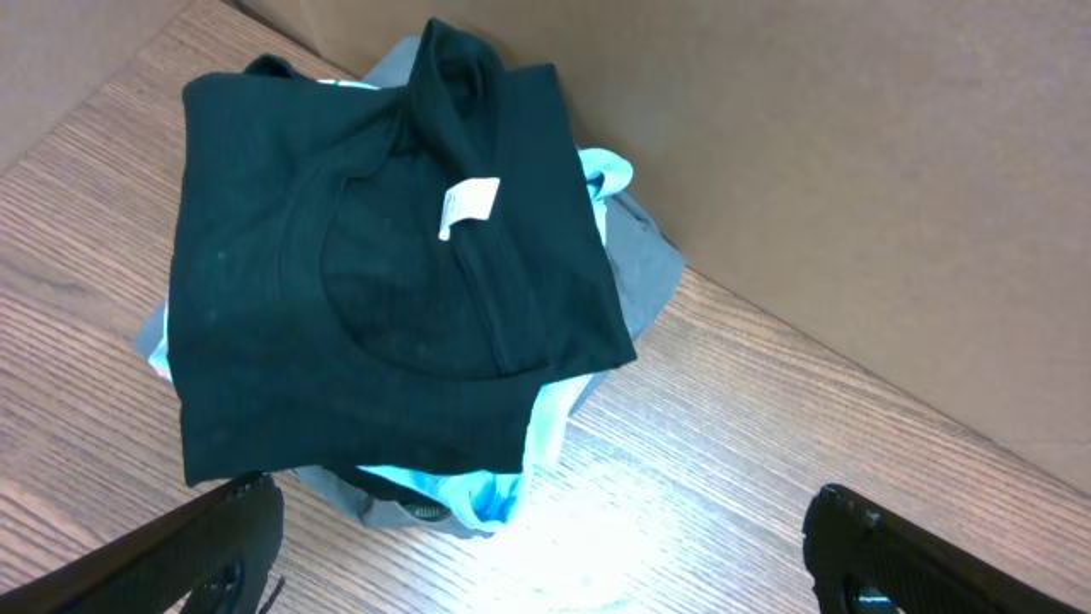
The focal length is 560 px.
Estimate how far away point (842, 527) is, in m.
0.084
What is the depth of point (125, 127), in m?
0.420
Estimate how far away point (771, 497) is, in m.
0.433
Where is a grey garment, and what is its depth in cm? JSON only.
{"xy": [380, 514], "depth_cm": 31.2}
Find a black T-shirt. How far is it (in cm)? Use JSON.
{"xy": [372, 340], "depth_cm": 25.9}
